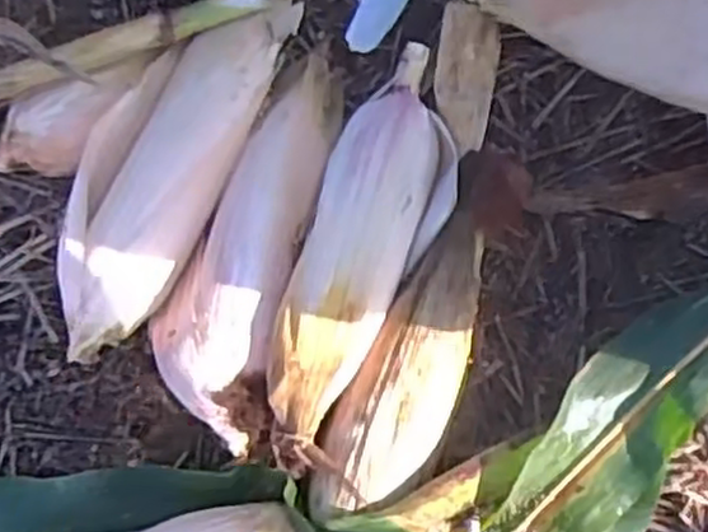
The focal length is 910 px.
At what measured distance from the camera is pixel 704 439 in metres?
0.532

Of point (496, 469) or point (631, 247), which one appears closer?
point (496, 469)

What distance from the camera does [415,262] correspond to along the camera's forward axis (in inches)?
21.89

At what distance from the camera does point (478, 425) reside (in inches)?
22.01

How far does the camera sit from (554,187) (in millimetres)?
586

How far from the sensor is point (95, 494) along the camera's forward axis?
0.549 meters

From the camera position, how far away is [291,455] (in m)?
0.523

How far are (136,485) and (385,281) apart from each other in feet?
0.621

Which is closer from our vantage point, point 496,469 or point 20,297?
point 496,469

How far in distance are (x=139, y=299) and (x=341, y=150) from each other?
5.97 inches

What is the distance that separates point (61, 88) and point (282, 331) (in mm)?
200

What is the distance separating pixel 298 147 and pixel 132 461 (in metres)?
0.212

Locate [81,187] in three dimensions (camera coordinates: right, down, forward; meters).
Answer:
(-0.161, -0.047, 0.557)

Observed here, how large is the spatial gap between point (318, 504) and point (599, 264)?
226 mm

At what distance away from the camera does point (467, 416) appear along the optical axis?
561mm

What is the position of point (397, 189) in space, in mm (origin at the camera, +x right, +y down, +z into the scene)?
(26, -45, 534)

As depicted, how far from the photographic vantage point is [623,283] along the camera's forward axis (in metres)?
0.562

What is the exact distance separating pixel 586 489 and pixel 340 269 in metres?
0.190

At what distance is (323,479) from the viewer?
0.524 metres

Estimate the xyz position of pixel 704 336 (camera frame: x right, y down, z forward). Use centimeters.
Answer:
(20.5, 4.1, 51.9)

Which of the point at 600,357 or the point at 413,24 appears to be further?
the point at 413,24
